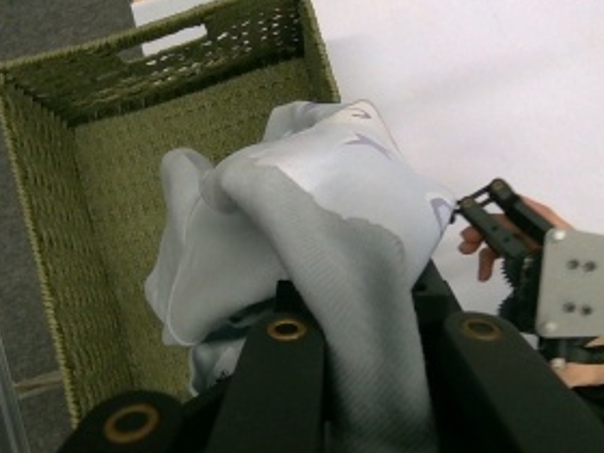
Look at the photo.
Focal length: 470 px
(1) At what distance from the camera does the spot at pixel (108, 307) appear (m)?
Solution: About 0.43 m from the camera.
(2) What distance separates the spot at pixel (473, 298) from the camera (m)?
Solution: 0.45 m from the camera.
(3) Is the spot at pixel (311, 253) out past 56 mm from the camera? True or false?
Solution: true
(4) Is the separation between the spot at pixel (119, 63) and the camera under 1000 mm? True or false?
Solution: true
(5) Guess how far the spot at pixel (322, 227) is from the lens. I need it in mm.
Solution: About 83 mm.
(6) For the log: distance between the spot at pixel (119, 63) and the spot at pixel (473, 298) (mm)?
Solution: 390 mm or so.
